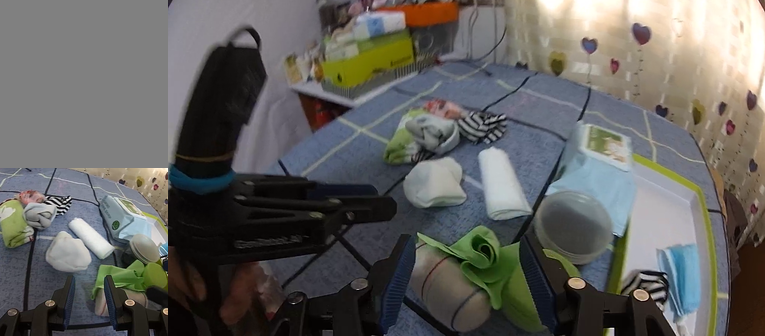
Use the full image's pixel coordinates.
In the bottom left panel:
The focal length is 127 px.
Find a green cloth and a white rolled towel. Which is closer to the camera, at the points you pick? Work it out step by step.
Green cloth: at (120, 275), depth ~ 17.7 cm
White rolled towel: at (91, 237), depth ~ 24.9 cm
Depths: 17.7 < 24.9
Closer to the camera: green cloth
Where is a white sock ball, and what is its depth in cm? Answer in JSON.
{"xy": [68, 253], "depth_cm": 17.4}
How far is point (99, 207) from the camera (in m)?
0.370
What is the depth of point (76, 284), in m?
0.197
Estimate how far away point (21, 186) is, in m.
0.320
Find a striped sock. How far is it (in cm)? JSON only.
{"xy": [60, 204], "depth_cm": 26.7}
